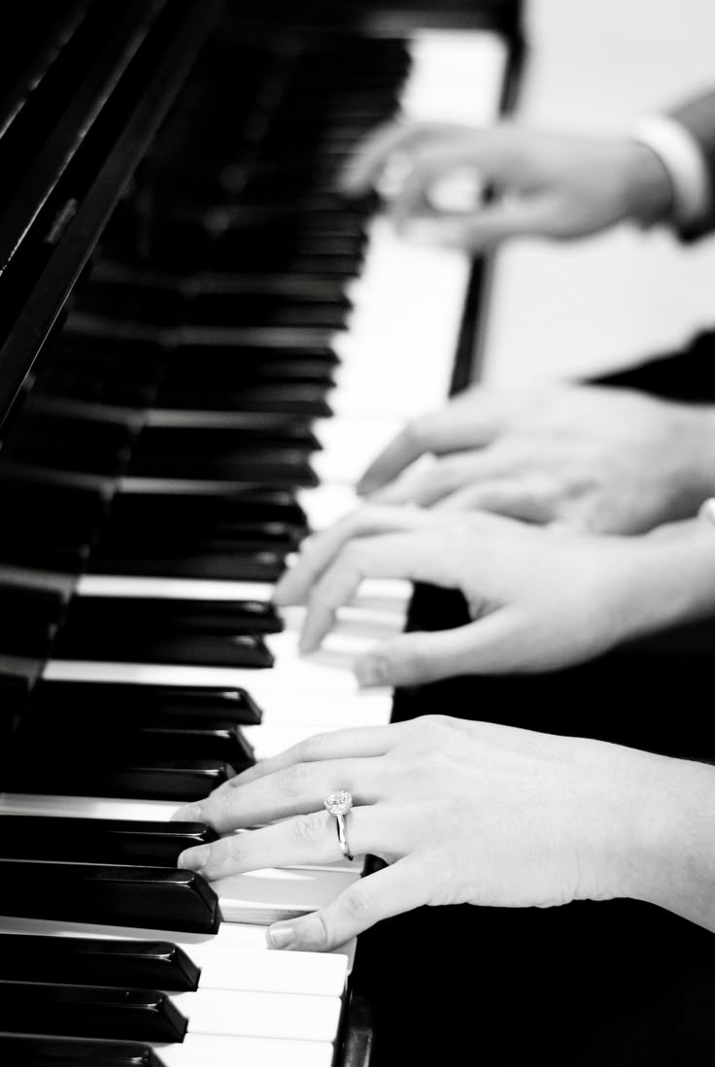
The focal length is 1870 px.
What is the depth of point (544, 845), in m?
0.675
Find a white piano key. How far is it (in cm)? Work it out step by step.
Pixel: (170, 586)
Endpoints: (78, 584), (272, 591)
Apparent size = sqrt((272 - 78)**2 + (591 - 584)**2) = 194 px
Physical size ~ 8.6 cm
Distance = focal length * physical size / apparent size = 1870 * 8.6 / 194 = 82.9 cm
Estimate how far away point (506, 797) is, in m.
0.680
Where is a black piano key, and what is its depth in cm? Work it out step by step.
Pixel: (123, 743)
Endpoints: (15, 743), (246, 741)
Apparent size = sqrt((246 - 15)**2 + (743 - 741)**2) = 231 px
Physical size ~ 9.0 cm
Distance = focal length * physical size / apparent size = 1870 * 9.0 / 231 = 72.9 cm
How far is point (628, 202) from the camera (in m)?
1.172
